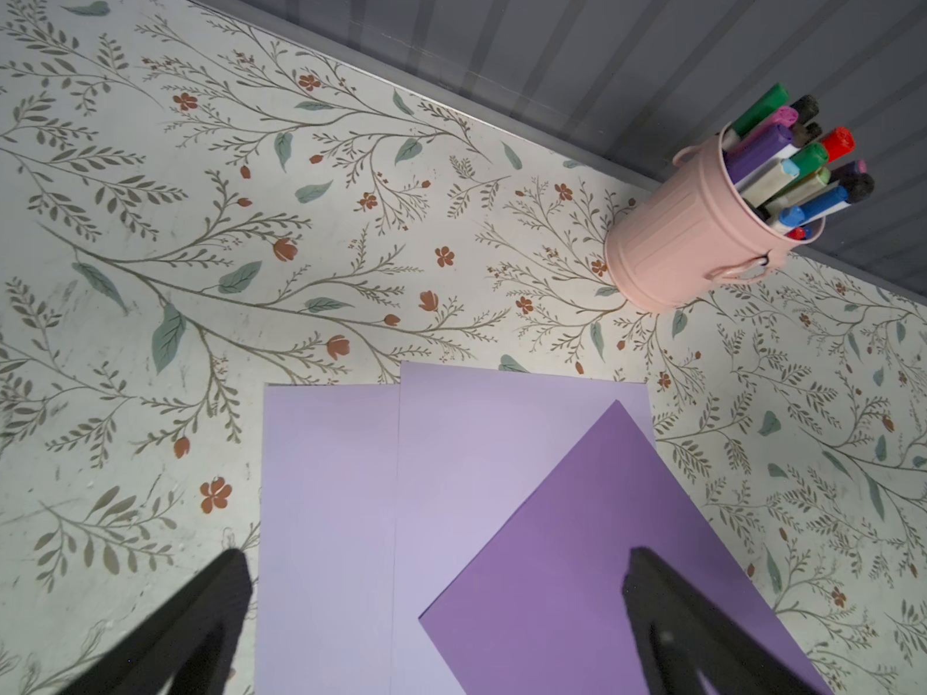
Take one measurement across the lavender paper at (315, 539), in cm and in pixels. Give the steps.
Physical size ≈ 7.8 cm
Opposite edges: (260, 538), (395, 541)
Size in the image = √((395 − 260)² + (541 − 538)²) = 135 px
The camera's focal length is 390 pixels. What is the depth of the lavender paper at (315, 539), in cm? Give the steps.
Distance = focal length × physical size / size in the image = 390 × 7.8 / 135 = 22.5 cm
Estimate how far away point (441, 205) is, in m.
0.33
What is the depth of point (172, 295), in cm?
24.6
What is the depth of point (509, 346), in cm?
30.5
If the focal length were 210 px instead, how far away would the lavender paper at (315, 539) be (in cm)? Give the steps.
Distance = focal length × physical size / size in the image = 210 × 7.8 / 135 = 12.1 cm
